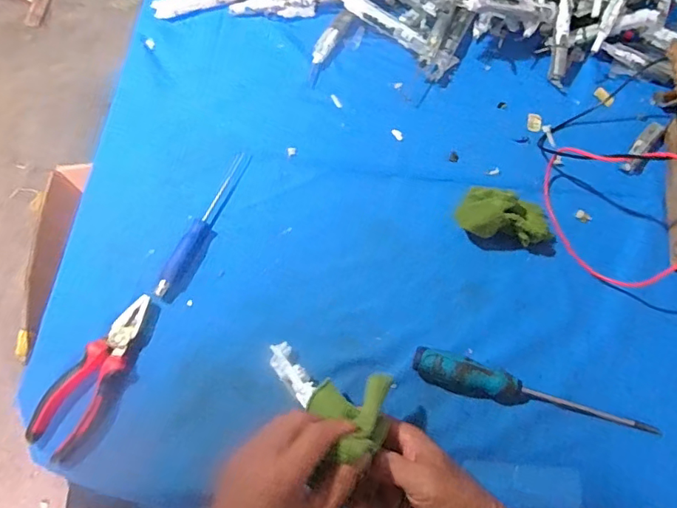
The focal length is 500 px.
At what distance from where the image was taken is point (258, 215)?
579mm

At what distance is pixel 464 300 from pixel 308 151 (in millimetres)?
253

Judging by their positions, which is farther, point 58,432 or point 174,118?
point 174,118

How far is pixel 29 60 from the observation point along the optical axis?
1.51m

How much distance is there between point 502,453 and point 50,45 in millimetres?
1651

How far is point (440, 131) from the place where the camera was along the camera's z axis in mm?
614

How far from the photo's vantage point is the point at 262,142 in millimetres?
611

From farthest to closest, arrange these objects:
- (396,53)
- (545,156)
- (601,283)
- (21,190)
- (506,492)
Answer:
(21,190), (396,53), (545,156), (601,283), (506,492)

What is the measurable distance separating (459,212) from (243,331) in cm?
26.8

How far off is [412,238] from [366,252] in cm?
5.2

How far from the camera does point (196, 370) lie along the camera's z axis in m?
0.52

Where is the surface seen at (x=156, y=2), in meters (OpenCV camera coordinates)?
(-0.235, -0.327, 0.678)

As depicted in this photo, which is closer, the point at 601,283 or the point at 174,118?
the point at 601,283

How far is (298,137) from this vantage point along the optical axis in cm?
61.3

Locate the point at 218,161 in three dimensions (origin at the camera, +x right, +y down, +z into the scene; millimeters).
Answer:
(-138, -108, 598)

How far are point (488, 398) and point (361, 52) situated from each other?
17.89 inches

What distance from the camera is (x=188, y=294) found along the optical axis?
544 millimetres

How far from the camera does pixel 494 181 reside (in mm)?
584

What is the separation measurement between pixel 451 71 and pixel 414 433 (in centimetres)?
45.1

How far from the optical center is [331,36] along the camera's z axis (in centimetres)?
64.9

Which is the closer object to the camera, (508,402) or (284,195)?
(508,402)

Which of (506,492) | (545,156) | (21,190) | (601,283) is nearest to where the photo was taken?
(506,492)

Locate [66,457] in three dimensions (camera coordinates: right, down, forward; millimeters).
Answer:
(-248, 187, 483)
